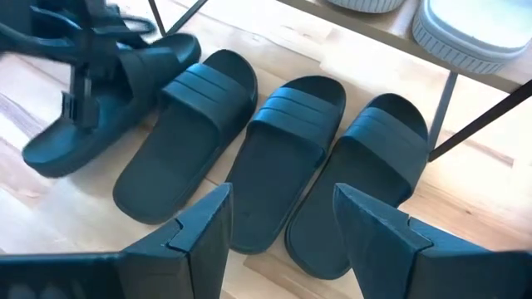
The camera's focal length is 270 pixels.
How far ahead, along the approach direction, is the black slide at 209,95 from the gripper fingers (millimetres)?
203 mm
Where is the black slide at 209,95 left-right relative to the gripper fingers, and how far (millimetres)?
Left by 71 mm
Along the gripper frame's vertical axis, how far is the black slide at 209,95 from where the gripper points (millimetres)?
Up by 7 mm
